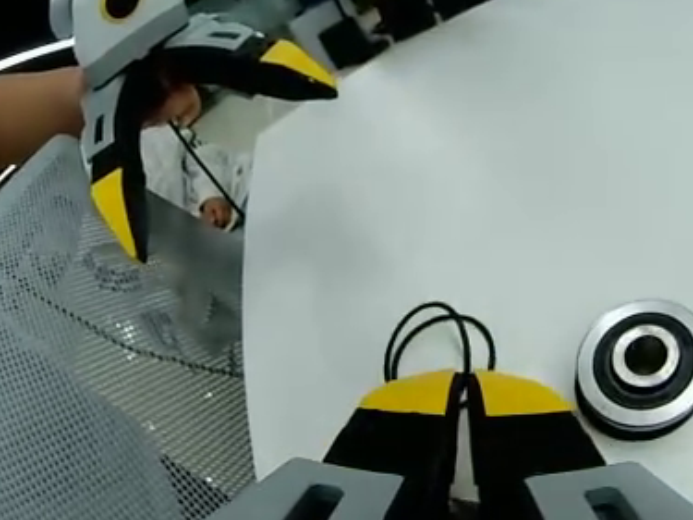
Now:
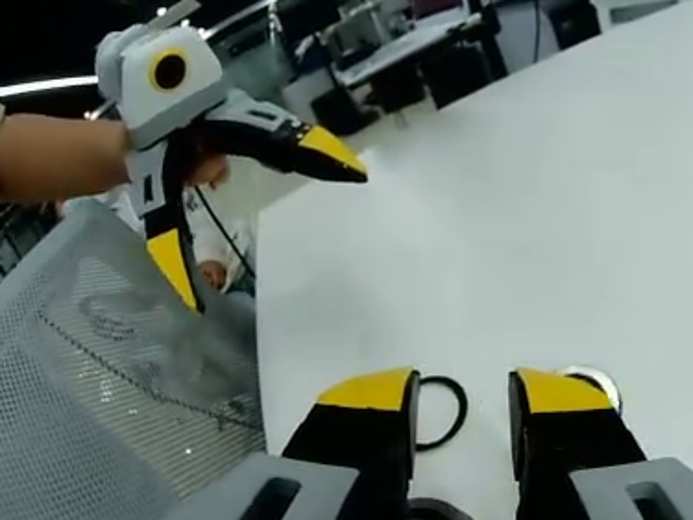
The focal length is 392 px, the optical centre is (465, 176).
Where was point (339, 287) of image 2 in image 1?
[335, 208]
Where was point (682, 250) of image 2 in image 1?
out of view
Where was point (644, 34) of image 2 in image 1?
out of view
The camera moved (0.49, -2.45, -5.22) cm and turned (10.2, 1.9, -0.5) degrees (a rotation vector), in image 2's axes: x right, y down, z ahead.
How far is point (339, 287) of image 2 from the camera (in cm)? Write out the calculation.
Match in image 1: (335, 208)
Lens distortion: too large to triangulate
Depth ≈ 29.7 cm
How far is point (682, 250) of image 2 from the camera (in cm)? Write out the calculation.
Match in image 1: out of view, so can't triangulate
Depth ≈ 20.9 cm
